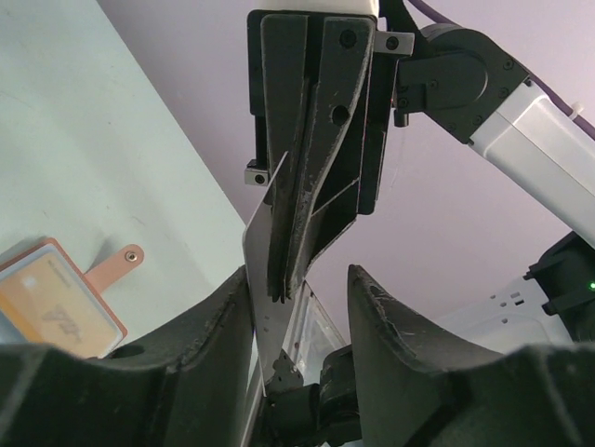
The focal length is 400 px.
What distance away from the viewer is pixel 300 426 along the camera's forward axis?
17.76 inches

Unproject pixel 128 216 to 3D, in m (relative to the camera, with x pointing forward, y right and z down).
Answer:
(0.426, -0.179, -0.007)

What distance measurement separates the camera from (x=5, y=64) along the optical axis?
364 millimetres

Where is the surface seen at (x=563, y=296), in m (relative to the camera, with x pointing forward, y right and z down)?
(0.335, 0.228, 0.063)

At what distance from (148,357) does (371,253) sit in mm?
683

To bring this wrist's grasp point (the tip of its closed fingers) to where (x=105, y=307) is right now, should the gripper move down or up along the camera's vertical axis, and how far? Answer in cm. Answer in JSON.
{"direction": "down", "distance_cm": 5.3}

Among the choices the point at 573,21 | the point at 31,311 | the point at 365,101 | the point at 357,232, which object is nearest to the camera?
the point at 365,101

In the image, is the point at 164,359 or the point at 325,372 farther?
the point at 325,372

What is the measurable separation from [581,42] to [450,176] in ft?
0.808

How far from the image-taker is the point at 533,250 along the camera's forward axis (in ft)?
2.241

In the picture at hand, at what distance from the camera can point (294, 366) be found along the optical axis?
0.583m

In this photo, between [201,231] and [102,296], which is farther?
[201,231]

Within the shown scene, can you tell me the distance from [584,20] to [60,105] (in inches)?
25.56

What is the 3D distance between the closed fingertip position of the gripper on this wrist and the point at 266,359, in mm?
38

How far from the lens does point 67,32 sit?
0.460m

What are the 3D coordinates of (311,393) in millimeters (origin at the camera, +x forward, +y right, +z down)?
(465, 17, 198)

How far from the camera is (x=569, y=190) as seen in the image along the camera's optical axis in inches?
11.22

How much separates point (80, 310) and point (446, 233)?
57.7cm

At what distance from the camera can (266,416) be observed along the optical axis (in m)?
0.471

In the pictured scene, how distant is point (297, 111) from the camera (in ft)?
0.579

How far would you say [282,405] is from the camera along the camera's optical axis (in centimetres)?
47.2

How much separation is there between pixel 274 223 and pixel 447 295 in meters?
0.668

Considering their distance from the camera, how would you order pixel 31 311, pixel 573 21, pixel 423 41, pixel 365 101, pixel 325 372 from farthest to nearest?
pixel 573 21, pixel 325 372, pixel 31 311, pixel 423 41, pixel 365 101

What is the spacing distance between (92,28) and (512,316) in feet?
1.914

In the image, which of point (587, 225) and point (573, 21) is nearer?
point (587, 225)

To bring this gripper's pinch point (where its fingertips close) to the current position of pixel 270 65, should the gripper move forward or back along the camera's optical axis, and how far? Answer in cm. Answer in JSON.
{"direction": "forward", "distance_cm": 2.8}

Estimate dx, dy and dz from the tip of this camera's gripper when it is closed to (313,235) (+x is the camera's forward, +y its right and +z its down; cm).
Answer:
(3.8, 0.6, -1.3)
